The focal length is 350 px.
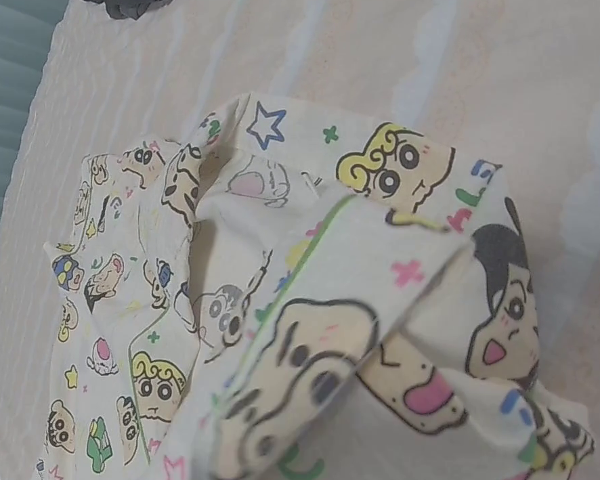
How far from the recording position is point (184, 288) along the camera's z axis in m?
0.18

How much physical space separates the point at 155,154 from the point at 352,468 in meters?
0.21

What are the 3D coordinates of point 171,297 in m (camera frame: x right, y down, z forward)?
(-0.073, 0.033, 0.192)

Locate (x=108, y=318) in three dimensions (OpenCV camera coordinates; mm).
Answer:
(-143, 58, 235)

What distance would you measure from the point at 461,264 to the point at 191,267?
0.14 meters

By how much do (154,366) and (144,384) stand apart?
12 millimetres

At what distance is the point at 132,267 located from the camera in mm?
236

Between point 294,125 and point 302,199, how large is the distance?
37 millimetres

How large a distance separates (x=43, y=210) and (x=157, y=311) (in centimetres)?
45.8

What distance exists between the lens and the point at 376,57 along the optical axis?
160mm

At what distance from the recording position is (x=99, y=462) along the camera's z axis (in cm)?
22.1

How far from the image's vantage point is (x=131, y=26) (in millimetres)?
370

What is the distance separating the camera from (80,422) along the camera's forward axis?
248 mm

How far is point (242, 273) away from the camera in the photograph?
0.17 metres

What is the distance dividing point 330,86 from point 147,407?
195 millimetres

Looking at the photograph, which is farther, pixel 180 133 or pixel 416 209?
pixel 180 133

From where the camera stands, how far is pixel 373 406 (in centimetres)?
8.2

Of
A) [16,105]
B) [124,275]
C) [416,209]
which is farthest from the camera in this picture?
[16,105]

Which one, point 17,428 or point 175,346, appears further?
point 17,428

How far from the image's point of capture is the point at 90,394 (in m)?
0.25

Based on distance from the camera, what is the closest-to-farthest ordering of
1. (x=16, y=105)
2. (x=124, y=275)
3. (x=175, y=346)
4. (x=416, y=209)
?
(x=416, y=209), (x=175, y=346), (x=124, y=275), (x=16, y=105)

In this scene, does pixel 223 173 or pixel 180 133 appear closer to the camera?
pixel 223 173

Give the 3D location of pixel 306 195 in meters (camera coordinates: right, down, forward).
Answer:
(0.003, -0.019, 0.159)
